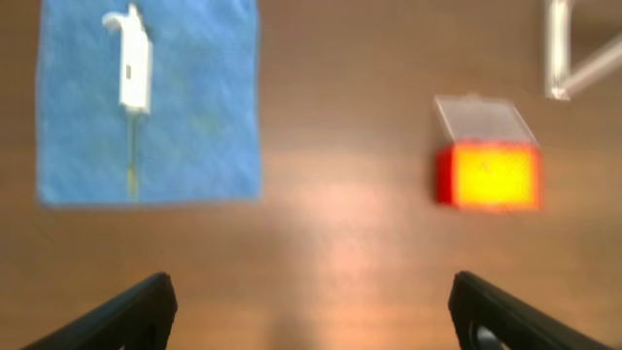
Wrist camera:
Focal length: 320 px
the blue cloth at pixel (x=194, y=116) z-depth (centimetres)	45
the white pipette at pixel (x=135, y=72) to pixel (x=145, y=301) straight line (centimetres)	44
pixel (x=500, y=41) or the white pipette at pixel (x=135, y=72) farther away	pixel (x=500, y=41)
measured depth of pixel (x=490, y=293) (centimetres)	7
d(pixel (x=318, y=199), the blue cloth at pixel (x=194, y=116)) (centimetres)	22
closest between pixel (x=145, y=301) and pixel (x=243, y=274)	pixel (x=145, y=301)
